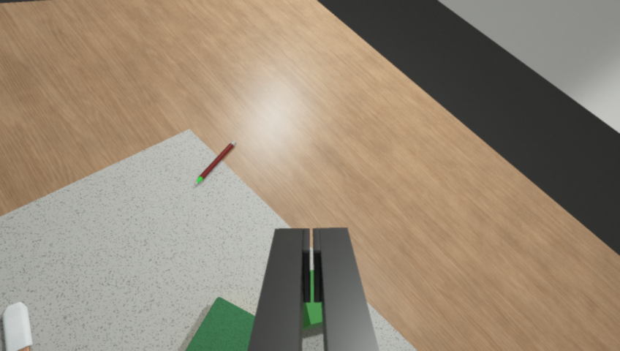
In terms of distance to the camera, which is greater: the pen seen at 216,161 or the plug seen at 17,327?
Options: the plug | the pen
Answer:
the pen
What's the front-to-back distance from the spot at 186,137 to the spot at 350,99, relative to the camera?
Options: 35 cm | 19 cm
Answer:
19 cm
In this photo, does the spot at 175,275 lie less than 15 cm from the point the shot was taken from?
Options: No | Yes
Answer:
No
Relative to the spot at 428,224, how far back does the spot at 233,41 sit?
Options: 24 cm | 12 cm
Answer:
12 cm
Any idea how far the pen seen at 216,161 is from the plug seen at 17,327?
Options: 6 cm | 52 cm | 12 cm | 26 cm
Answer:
26 cm
